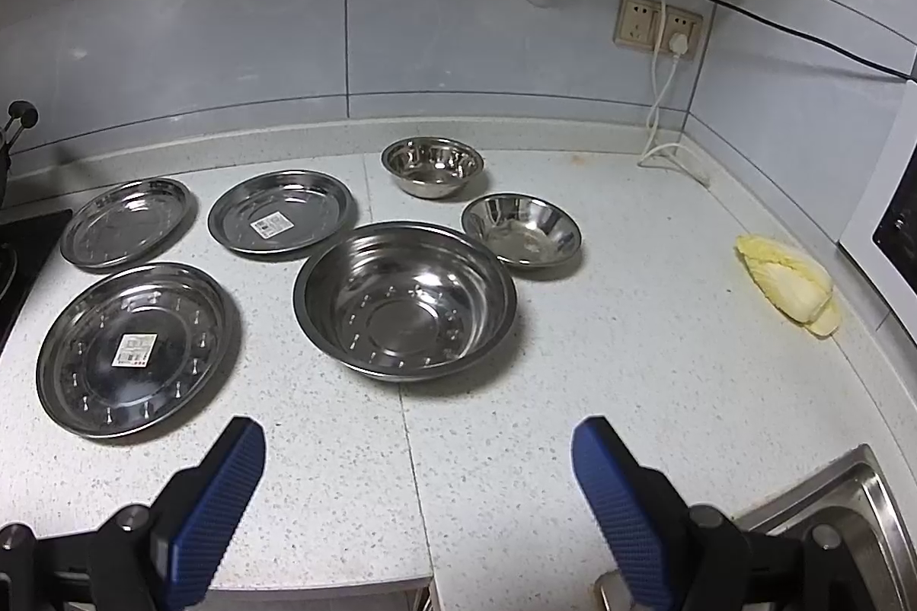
<question>With the large bowl at [405, 300] as the goal, is the required motion of the large plate at [138, 351] to the left or to the right in the image?
a. right
b. left</question>
<answer>a.</answer>
<question>In the picture, would the medium plate at [129, 222] be moved right or left to get to the large bowl at [405, 300]?
a. right
b. left</question>
<answer>a.</answer>
<question>If the robot picked up the large plate at [138, 351], which way would it have to carry it in the image to reach the medium plate at [129, 222], down or up?
a. up
b. down</question>
<answer>a.</answer>
<question>Hey, quick question: would the large bowl at [405, 300] be too wide for the gripper if the fingers open to 30 centimetres?
a. Yes
b. No</question>
<answer>b.</answer>
